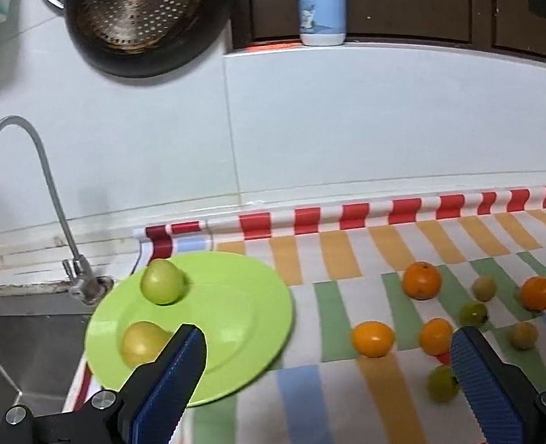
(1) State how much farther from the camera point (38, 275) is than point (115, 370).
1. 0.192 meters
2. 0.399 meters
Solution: 1
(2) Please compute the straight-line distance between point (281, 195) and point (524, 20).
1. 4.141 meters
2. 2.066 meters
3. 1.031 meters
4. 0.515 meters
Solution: 4
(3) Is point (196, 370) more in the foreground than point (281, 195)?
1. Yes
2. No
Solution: 1
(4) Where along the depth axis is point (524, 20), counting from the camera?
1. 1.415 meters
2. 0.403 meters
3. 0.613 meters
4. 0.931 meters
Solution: 2
